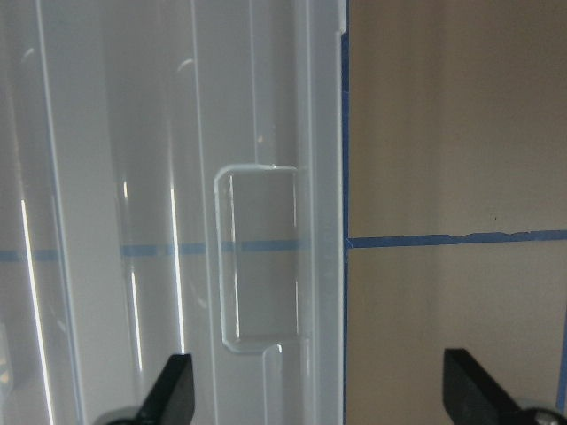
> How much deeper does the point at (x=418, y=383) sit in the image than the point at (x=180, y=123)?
2.5 in
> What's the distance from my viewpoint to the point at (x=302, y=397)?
16.0 in
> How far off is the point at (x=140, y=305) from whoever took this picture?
14.8 in
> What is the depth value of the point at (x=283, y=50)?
13.9 in
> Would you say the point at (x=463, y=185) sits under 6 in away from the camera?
No
